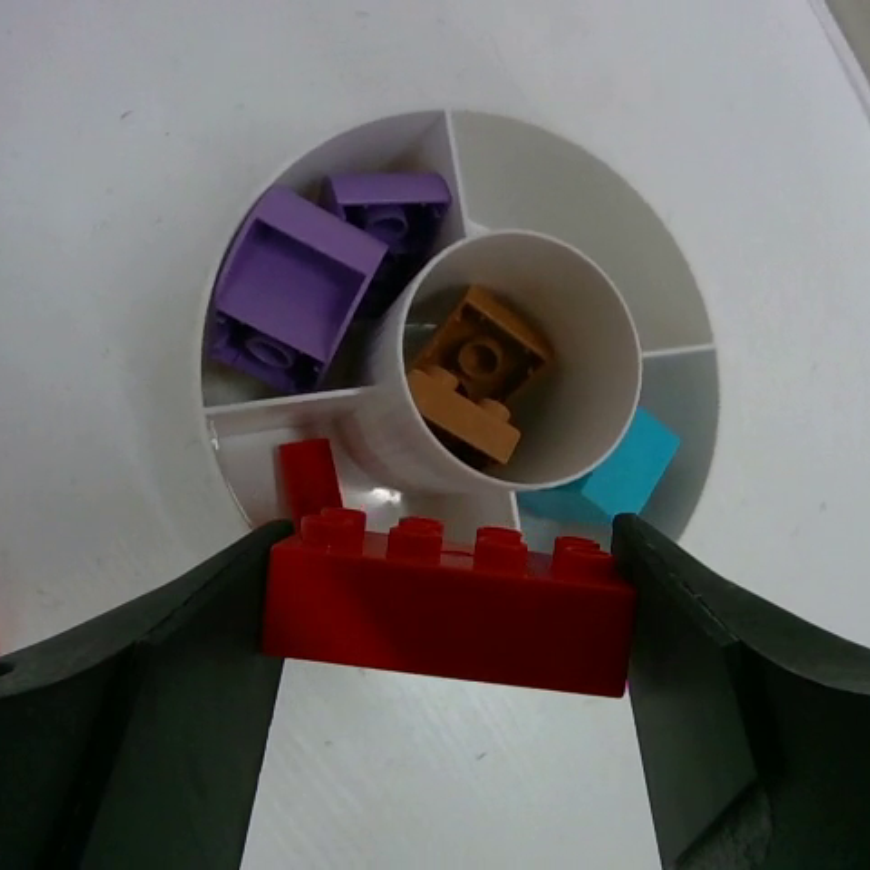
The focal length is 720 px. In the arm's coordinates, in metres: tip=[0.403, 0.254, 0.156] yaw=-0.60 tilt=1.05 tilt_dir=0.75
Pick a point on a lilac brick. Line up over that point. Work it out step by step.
Lilac brick: at (298, 270)
Going straight down, the gripper lands at: (455, 533)
Gap right in the picture: about -0.030 m
Gap up in the picture: about 0.065 m
Picture right, in the arm's axes = (cos(yaw), sin(yaw)) = (cos(-0.60), sin(-0.60)) = (0.825, -0.565)
Picture up, in the arm's axes = (-sin(yaw), cos(yaw)) = (0.565, 0.825)
Move = gap right * picture right + gap up * picture up = -0.030 * (0.825, -0.565) + 0.065 * (0.565, 0.825) = (0.012, 0.071) m
Target = tip + move = (0.403, 0.254) + (0.012, 0.071) = (0.415, 0.325) m
Length of the move = sqrt(0.012^2 + 0.071^2) = 0.072 m
Lined up before moving (within 0.02 m)? 0.072 >= 0.02, so no
